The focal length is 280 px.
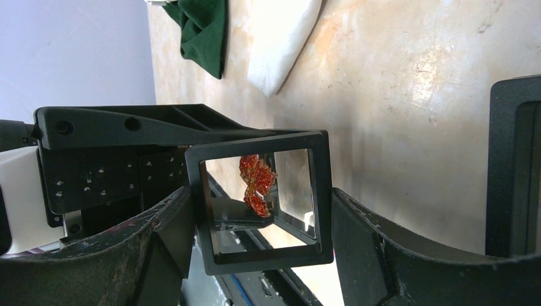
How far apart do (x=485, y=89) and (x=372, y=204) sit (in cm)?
7.3

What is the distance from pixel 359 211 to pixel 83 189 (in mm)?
156

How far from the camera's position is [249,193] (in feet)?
0.537

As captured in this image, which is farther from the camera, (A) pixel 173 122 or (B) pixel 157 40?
(B) pixel 157 40

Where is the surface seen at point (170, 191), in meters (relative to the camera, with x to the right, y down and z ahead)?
(-0.074, 0.027, 0.203)

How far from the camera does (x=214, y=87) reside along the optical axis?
1.028 ft

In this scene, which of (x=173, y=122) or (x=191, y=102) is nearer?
(x=173, y=122)

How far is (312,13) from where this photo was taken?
0.148m

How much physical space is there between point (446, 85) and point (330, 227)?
82 millimetres

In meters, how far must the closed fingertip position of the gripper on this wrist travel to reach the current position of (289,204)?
0.026

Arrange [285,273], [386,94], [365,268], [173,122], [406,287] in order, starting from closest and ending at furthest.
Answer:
[406,287], [365,268], [386,94], [173,122], [285,273]

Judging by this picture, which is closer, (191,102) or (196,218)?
(196,218)

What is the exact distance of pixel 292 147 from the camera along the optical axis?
0.440ft

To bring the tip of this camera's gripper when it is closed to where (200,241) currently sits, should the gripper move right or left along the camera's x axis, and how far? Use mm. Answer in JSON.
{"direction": "left", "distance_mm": 32}

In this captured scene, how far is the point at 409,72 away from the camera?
117 millimetres

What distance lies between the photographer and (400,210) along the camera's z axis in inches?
5.15

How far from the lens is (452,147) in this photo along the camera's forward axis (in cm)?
10.7

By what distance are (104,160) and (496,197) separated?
192 millimetres

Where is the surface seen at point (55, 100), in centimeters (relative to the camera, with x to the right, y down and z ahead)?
(-46.2, -11.7, 58.6)

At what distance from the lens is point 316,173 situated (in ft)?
0.444

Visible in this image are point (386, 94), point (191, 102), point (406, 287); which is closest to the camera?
point (406, 287)

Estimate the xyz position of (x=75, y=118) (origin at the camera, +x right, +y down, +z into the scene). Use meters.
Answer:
(-0.104, -0.019, 0.145)

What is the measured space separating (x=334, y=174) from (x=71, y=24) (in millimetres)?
651

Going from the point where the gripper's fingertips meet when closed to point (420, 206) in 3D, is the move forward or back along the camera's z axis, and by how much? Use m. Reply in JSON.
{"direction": "back", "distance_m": 0.027}

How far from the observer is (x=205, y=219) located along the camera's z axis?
0.140 m

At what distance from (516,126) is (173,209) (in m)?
0.115

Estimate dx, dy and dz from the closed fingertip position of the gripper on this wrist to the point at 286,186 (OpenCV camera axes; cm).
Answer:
(1.3, -0.2, 1.2)
